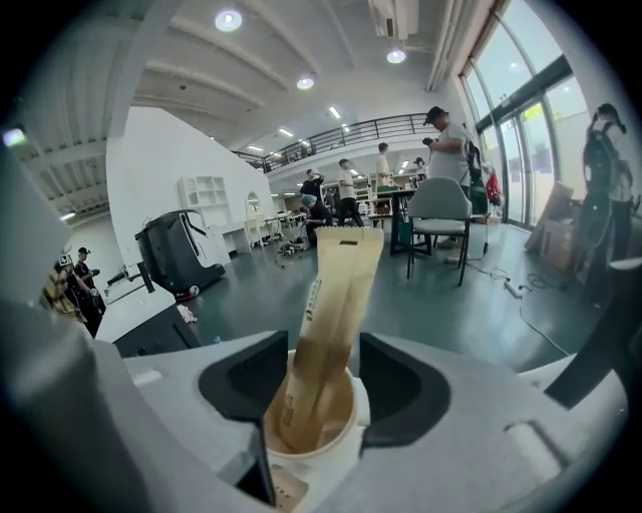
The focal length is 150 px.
- real distance the point at (306,297) to the point at (227,180): 3.6 m
- distance camera to the point at (199,253): 1.6 m
- the point at (292,183) or the point at (264,255) farther away: The point at (292,183)
- Euclidean distance the point at (199,253) to the point at (292,183): 6.2 m
- less depth (the point at (315,123) vs the point at (227,180)): The point at (227,180)
